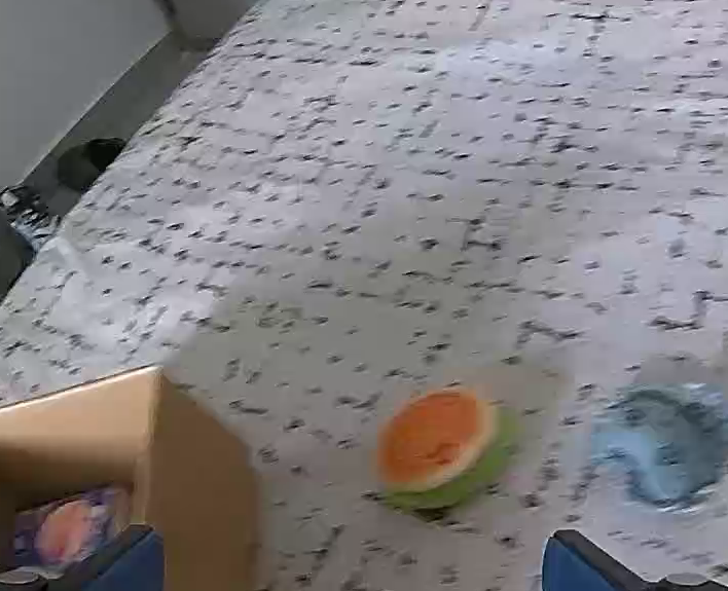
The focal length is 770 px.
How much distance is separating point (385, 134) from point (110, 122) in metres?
1.299

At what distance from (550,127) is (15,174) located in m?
1.342

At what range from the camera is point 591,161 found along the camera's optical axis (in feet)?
1.458

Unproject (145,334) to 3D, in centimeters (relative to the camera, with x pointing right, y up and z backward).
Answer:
(-14.1, -2.4, -48.3)

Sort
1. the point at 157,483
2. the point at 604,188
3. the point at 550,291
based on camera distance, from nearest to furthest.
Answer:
1. the point at 157,483
2. the point at 550,291
3. the point at 604,188

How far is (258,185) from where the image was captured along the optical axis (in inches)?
21.27

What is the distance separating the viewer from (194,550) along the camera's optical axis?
0.289 meters

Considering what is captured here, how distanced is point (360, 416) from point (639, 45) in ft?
1.128

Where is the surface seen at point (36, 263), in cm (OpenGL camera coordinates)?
(-25.5, 2.8, -56.2)

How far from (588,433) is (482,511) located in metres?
0.059

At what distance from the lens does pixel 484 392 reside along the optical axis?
36.0 centimetres

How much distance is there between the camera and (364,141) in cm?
53.7

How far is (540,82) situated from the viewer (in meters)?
0.520

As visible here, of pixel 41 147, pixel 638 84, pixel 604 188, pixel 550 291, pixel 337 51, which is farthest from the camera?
pixel 41 147

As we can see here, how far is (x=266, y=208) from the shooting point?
523 millimetres

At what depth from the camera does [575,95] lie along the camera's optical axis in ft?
1.635

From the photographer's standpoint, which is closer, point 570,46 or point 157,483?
point 157,483

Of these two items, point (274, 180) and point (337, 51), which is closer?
point (274, 180)

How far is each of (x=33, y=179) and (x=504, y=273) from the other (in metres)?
1.366

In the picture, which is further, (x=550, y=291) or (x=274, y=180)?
(x=274, y=180)

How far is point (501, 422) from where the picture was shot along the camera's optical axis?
1.063 feet

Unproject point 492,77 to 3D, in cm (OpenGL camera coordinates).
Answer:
(9.3, 16.0, -54.0)

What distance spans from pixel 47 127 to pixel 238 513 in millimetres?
1452
